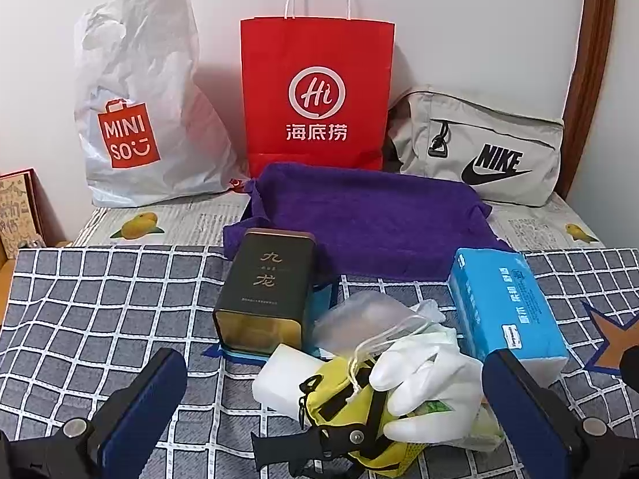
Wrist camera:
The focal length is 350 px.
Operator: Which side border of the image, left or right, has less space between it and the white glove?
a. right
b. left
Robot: a.
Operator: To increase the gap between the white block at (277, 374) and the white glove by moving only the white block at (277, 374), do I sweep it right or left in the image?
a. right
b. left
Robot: b.
